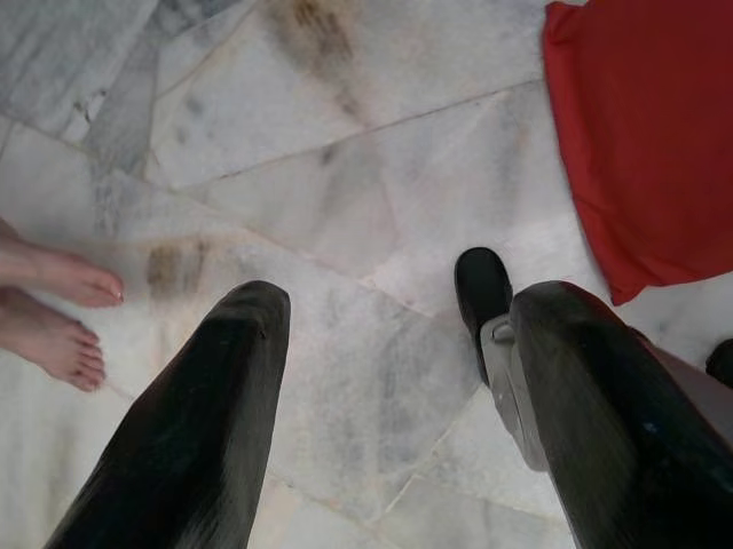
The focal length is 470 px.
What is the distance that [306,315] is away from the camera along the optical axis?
26.29 inches

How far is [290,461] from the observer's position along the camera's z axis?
0.672 metres

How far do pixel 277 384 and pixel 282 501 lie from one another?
0.666 meters

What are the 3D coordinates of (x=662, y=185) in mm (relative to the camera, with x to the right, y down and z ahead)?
(317, -99, 498)

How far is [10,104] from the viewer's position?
0.760 m

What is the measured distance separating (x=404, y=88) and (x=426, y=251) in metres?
0.230

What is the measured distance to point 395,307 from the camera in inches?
25.45

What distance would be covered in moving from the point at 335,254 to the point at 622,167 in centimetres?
37.7

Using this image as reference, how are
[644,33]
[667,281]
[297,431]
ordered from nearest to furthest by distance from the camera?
[644,33], [667,281], [297,431]

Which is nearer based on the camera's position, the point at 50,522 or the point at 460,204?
the point at 460,204

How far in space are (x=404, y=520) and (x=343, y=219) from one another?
0.431m

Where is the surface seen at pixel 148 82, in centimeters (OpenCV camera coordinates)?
(-34.3, -30.2, 71.5)

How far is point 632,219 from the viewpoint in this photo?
0.541m

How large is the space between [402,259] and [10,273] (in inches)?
19.66

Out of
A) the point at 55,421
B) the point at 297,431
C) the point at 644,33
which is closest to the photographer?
the point at 644,33

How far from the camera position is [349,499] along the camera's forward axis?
65.8 centimetres

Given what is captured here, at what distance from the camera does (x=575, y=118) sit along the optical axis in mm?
579

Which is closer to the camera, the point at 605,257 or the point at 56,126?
the point at 605,257

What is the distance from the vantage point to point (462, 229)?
0.633 metres

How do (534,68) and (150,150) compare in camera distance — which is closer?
(534,68)

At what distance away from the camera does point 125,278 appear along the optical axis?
2.381 ft

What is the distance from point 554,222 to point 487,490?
37.2 centimetres

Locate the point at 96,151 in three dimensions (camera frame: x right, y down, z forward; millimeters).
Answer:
(-432, -200, 732)
